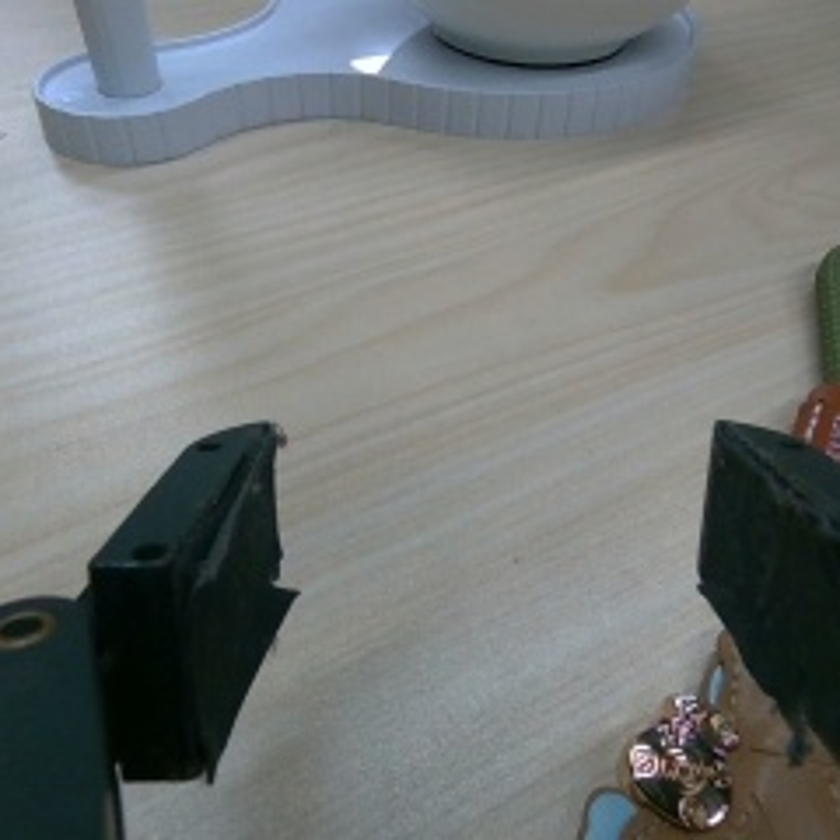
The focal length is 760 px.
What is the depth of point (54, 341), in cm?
17.3
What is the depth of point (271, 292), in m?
0.190
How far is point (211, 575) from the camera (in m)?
0.070
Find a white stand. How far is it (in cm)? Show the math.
Position in the image: (323, 61)
Edge pixels: (40, 82), (684, 82)
Apparent span = 684 - 40 = 644 px
Real span ≈ 21.8 cm
Depth = focal length * real span / apparent span = 760 * 21.8 / 644 = 25.7 cm
